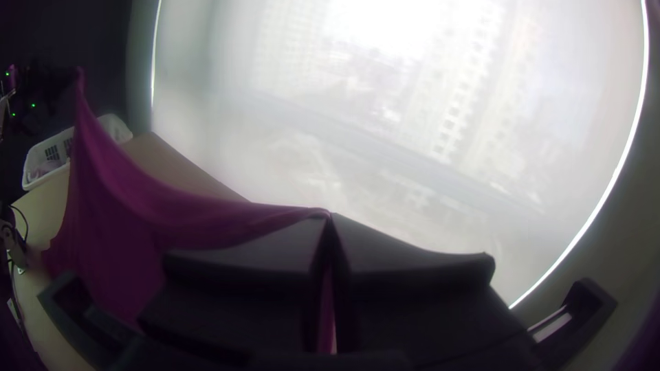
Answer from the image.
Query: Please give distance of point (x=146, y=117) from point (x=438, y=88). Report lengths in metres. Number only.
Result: 1.480
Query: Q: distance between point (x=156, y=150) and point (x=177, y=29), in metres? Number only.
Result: 0.544
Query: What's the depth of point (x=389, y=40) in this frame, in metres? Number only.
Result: 0.509
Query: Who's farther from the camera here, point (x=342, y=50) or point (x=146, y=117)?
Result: point (x=146, y=117)
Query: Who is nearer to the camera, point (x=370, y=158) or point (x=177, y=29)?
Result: point (x=370, y=158)
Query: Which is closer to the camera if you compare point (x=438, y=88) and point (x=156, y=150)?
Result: point (x=438, y=88)
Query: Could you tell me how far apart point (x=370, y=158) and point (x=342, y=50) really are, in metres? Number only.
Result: 0.302
